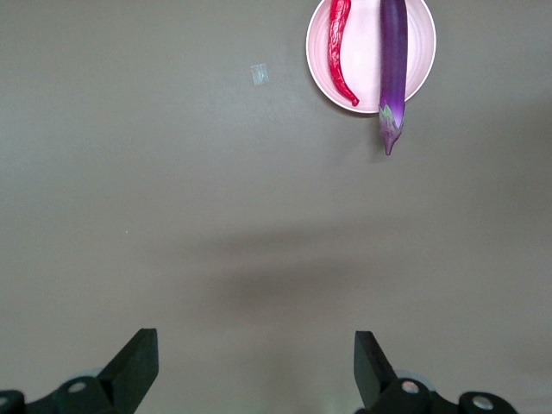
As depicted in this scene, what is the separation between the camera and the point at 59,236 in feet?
1.900

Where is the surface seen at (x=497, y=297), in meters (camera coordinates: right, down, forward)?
(0.392, 0.156, 0.594)

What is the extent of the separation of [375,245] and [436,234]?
10.7 cm

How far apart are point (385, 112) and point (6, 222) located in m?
0.656

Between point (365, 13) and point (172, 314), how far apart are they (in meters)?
0.597

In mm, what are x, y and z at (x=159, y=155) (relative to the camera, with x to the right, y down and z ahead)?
(-197, -92, 554)

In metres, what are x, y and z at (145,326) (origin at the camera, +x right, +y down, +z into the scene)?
(-0.243, 0.211, 0.607)

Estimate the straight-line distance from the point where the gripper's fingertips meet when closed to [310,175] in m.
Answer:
0.418

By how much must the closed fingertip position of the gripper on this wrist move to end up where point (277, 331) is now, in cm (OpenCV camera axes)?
(0.8, 15.8, 44.3)

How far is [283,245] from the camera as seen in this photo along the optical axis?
1.901 ft

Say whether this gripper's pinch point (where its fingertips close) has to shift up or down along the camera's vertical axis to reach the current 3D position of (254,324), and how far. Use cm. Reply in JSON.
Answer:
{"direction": "down", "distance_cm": 14.4}

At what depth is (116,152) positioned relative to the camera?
553 millimetres

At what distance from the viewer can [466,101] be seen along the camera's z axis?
53.7 centimetres

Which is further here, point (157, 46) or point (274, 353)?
point (274, 353)

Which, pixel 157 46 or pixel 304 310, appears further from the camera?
pixel 304 310

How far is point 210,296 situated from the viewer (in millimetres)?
596

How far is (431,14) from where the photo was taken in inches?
20.33

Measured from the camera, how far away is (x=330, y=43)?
0.501 meters

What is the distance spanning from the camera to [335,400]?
630mm

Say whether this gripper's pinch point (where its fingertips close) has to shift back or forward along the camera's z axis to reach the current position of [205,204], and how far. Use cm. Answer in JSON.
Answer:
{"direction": "forward", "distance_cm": 40.4}

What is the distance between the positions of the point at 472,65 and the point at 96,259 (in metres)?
0.708

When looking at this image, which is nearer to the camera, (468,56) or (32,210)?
(468,56)

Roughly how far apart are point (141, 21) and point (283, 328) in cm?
56.4

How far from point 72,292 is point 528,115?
83.7cm

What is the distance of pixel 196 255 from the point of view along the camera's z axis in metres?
0.583
